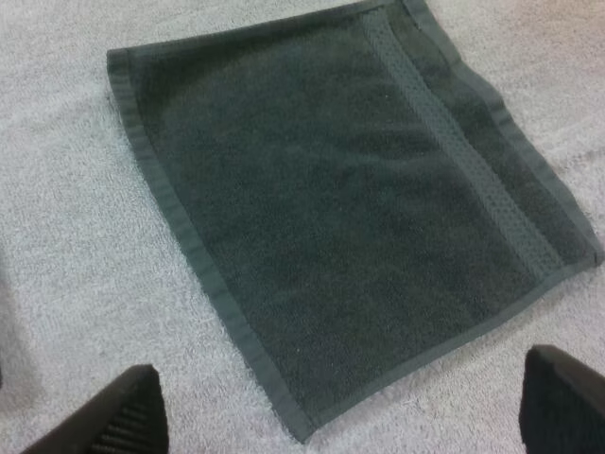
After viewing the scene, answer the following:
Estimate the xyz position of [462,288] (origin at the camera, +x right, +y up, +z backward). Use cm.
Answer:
(9.6, -3.4, -37.6)

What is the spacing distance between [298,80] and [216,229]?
0.433 ft

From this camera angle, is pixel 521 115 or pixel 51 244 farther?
pixel 521 115

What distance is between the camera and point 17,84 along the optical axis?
37.6cm

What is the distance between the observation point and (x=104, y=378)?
316mm

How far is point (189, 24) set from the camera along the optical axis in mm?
420

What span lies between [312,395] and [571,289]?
7.60 inches

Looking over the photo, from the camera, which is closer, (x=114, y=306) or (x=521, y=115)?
(x=114, y=306)

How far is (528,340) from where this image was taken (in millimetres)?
371

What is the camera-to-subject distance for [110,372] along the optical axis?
31.8cm

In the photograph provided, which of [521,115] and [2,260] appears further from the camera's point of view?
[521,115]

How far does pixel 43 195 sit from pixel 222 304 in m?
0.13

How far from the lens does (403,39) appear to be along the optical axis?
453 millimetres

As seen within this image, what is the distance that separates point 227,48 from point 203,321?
20.1 centimetres

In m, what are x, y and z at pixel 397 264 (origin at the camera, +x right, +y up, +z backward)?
(0.054, -0.018, -0.374)

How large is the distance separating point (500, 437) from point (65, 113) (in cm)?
33.6

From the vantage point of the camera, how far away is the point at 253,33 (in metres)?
0.43

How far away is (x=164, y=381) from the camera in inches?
12.63

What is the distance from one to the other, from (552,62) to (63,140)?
37.7cm

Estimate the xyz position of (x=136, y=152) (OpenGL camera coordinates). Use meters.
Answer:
(-0.115, 0.054, -0.372)

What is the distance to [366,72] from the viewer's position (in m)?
0.43
